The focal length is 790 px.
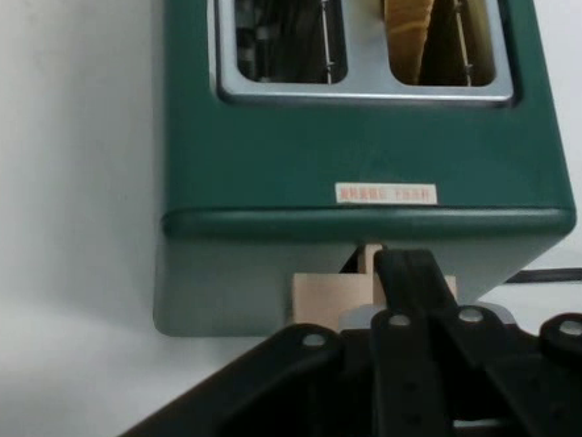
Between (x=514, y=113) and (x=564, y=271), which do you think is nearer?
(x=514, y=113)

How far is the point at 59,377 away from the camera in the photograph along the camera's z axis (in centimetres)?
34.5

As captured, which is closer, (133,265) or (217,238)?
(217,238)

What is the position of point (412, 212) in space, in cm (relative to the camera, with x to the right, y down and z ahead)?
(3.4, -0.2, 22.2)

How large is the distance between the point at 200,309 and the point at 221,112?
0.331ft

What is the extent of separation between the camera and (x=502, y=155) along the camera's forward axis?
23.4 cm

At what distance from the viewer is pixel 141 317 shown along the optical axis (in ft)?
1.180

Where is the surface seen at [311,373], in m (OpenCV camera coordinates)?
(0.004, 0.027, 0.138)

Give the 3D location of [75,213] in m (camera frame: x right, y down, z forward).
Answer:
(-0.101, -0.002, 0.373)

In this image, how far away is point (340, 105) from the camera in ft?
0.753

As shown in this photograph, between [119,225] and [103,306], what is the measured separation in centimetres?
3.9

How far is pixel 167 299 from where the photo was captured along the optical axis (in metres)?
0.281

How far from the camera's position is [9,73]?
1.294 feet

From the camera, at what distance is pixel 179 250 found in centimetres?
22.3

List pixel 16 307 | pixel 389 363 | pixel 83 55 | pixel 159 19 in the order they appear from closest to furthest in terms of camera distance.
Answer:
pixel 389 363 → pixel 159 19 → pixel 16 307 → pixel 83 55

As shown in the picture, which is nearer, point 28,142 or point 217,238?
point 217,238

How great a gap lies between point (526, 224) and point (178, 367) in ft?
0.599

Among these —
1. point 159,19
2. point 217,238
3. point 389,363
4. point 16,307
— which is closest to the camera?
point 389,363

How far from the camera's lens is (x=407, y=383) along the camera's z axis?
0.412 ft

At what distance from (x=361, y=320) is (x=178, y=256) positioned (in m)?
0.077

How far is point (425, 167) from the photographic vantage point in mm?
227

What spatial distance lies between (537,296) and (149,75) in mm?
224

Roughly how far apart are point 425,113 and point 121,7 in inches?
9.42
